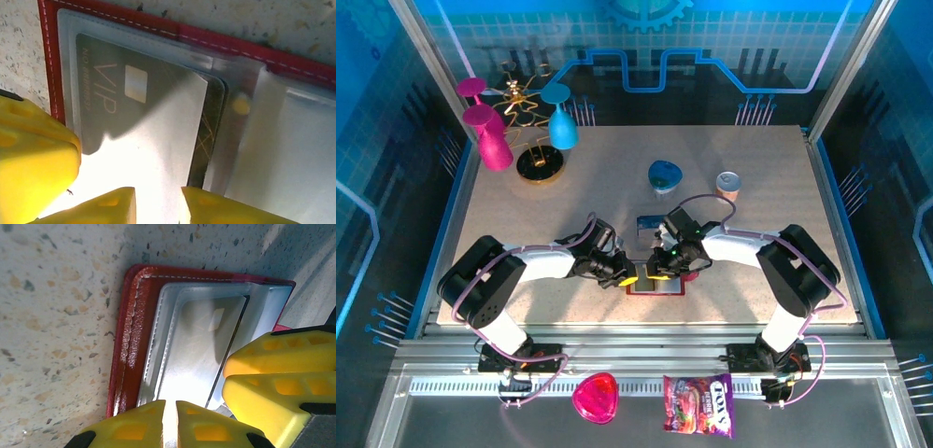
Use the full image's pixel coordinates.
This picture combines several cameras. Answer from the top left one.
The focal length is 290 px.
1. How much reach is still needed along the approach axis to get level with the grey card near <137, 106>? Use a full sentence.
The remaining forward travel before the fingers are even with the grey card near <137, 106> is 0.018 meters.
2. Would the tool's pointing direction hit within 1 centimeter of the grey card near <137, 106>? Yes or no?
No
